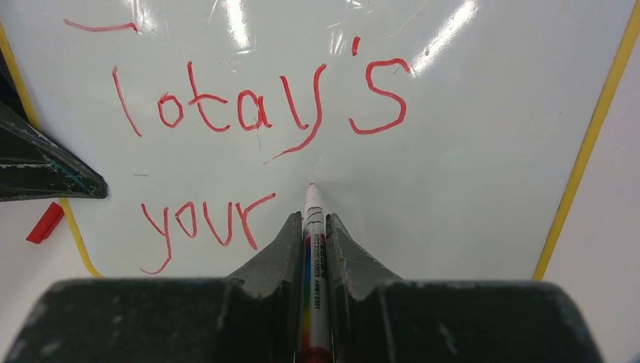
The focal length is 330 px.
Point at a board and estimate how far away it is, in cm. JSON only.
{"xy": [414, 103], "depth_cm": 18.7}
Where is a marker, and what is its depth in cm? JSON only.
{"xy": [312, 323], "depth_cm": 8.7}
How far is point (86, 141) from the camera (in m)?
0.223
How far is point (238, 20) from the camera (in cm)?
17.8
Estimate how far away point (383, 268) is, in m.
0.085
